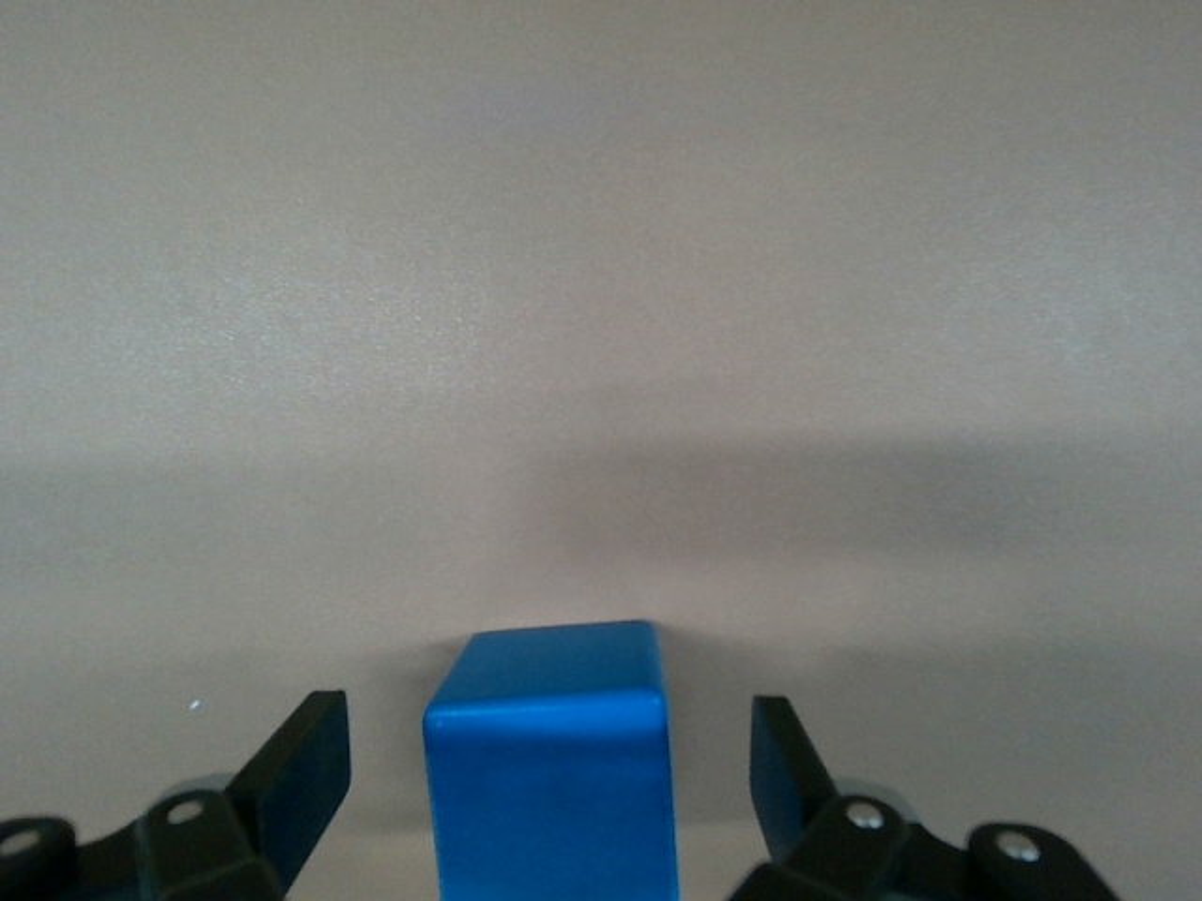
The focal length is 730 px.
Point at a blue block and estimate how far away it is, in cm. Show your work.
Pixel: (551, 757)
Opposite edges: (427, 774), (669, 760)
Size in pixels = √((669 − 427)² + (774 − 760)²) = 242 px
Real size ≈ 4.9 cm
Depth = focal length × real size ÷ size in pixels = 730 × 4.9 ÷ 242 = 14.8 cm
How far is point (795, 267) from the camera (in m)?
0.187
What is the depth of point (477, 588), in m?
0.195
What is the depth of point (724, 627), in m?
0.195
